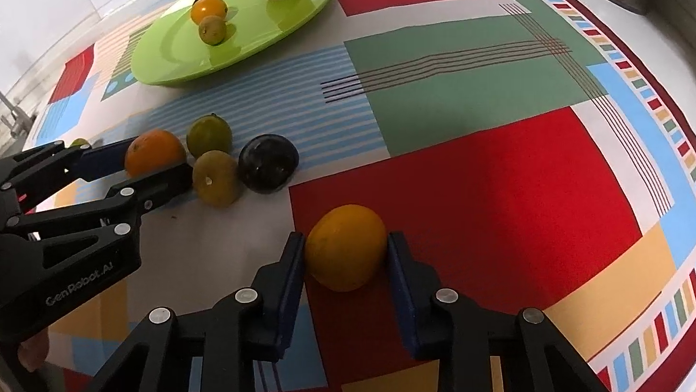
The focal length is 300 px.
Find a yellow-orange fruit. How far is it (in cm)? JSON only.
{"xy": [346, 247], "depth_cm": 9.8}
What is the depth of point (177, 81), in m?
0.18
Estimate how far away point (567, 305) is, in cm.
9.5
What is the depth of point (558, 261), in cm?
10.7
